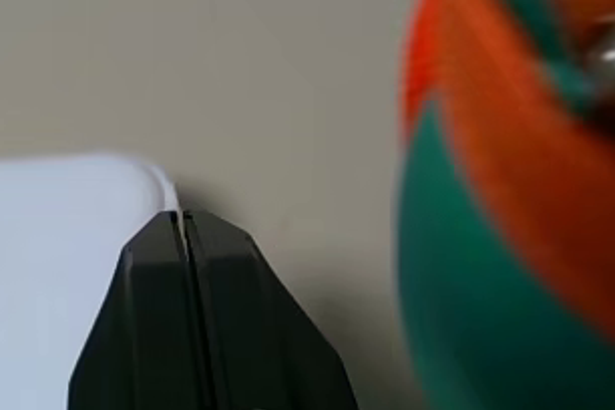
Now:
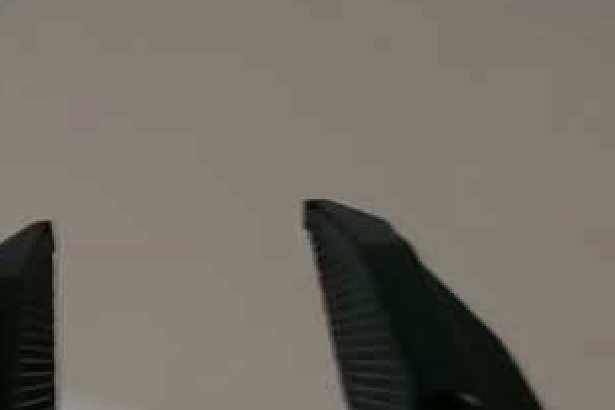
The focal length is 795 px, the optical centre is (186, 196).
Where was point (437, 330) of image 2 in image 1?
on the gripper
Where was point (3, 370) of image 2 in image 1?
on the gripper
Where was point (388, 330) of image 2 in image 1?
on the gripper
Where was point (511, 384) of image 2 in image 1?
on the gripper
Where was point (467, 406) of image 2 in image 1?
on the gripper
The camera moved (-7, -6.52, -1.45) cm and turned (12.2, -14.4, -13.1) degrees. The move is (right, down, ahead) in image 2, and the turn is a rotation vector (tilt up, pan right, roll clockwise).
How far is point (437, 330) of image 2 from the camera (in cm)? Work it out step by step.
In image 1: it moves with the camera, so can't triangulate
Estimated depth ≈ 9.7 cm
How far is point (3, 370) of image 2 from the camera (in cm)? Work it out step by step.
In image 1: it moves with the camera, so can't triangulate
Estimated depth ≈ 9.2 cm
